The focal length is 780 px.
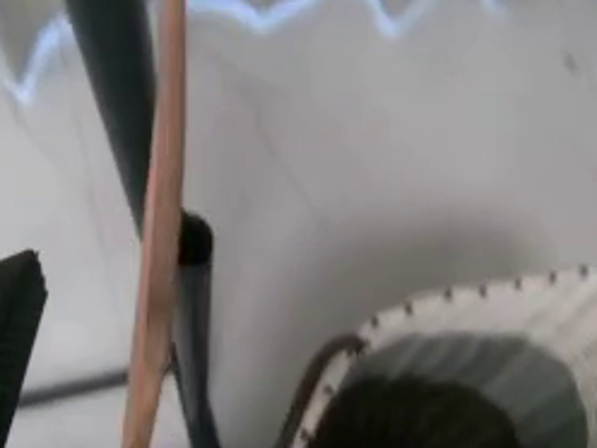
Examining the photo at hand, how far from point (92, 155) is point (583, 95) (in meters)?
0.770

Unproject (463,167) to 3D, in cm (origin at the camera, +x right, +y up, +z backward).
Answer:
(25.0, 8.4, -120.0)

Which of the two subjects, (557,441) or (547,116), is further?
(547,116)

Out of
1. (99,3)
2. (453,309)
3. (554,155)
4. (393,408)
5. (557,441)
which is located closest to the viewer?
(99,3)

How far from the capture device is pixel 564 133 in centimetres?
123.9

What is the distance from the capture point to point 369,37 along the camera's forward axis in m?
1.251

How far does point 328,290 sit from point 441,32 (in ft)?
1.520

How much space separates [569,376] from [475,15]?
0.684 metres

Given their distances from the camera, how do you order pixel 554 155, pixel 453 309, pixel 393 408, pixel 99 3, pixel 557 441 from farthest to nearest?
pixel 554 155 > pixel 393 408 > pixel 557 441 > pixel 453 309 > pixel 99 3

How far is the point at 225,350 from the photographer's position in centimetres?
107.0

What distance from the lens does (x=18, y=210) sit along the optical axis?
1.097 m

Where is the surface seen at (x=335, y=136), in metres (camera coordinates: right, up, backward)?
(0.055, 0.131, -1.192)

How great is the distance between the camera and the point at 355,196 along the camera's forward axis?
116.6 centimetres

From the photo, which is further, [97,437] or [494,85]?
[494,85]

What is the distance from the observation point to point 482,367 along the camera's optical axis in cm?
87.9

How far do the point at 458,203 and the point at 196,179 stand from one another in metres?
0.393

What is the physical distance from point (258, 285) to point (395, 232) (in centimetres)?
21.9

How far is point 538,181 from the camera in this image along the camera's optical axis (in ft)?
3.961

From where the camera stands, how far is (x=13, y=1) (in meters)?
1.033

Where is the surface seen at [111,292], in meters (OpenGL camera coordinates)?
(-0.260, -0.096, -1.075)

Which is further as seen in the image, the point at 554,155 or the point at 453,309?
the point at 554,155

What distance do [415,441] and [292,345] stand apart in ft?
0.701

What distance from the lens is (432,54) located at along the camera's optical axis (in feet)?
4.119
